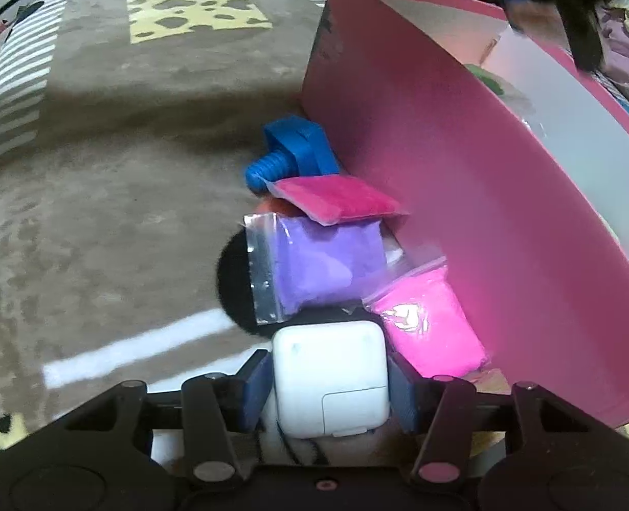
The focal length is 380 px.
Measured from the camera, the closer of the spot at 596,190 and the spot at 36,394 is the spot at 36,394.
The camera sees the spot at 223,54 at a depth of twenty-eight centimetres.
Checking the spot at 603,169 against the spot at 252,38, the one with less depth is the spot at 603,169.
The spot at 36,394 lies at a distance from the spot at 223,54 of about twenty-eight centimetres.
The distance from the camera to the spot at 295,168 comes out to twenty-one centimetres.
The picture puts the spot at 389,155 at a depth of twenty centimetres.
